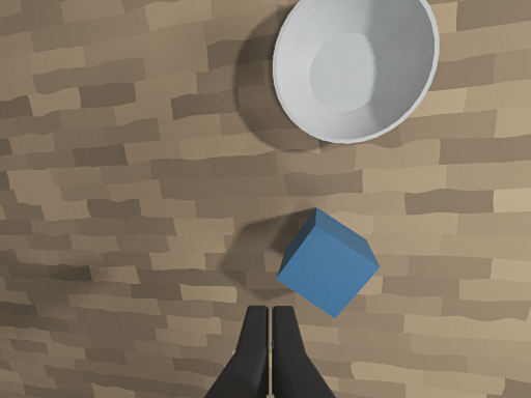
What lateral offset do the fingertips have to make up to be aligned with the cube?
A: 1.8 inches left B: 1.8 inches right
B
What is the fingertip distance to the spot at x=393, y=280?
A: 7.6 inches B: 5.2 inches
A
how far left or right do the fingers have to go to be in line with the bowl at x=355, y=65
A: 2.9 inches left B: 2.9 inches right
B
Which one's closer to the fingers, the spot at x=485, y=207 or the spot at x=226, y=151?
A: the spot at x=226, y=151 B: the spot at x=485, y=207
A
What's the z-distance of the bowl from the camera?
A: 8.6 inches B: 4.1 inches C: 18.2 inches
A
Along the tool's pointing axis, how far past the tip is the cube?
A: 12.2 inches B: 6.6 inches C: 2.0 inches D: 3.6 inches
D
Am I supposed to move up or down in my camera frame to point at the bowl?
A: down B: up
B
